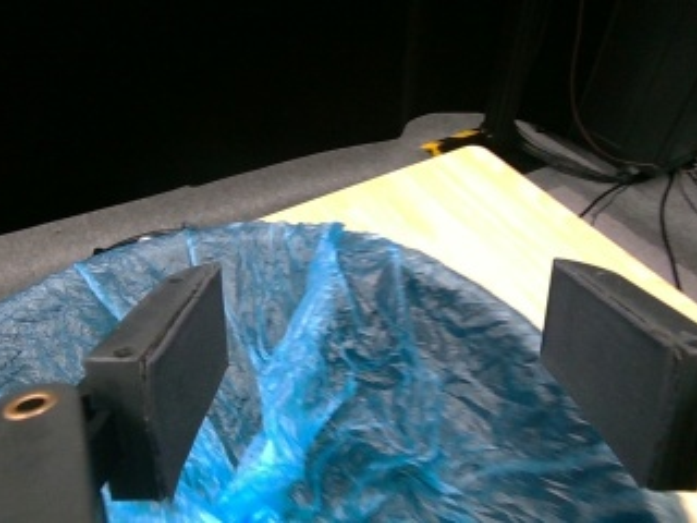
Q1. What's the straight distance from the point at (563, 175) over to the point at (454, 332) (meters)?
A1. About 1.78 metres

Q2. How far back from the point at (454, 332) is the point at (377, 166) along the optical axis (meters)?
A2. About 1.43 metres

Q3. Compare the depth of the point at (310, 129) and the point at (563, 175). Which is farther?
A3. The point at (563, 175)

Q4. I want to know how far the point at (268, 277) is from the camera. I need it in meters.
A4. About 0.18 metres

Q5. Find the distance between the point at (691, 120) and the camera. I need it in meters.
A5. About 1.50 metres

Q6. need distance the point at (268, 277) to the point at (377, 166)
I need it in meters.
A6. About 1.46 metres

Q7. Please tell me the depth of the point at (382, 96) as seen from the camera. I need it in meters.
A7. About 1.52 metres

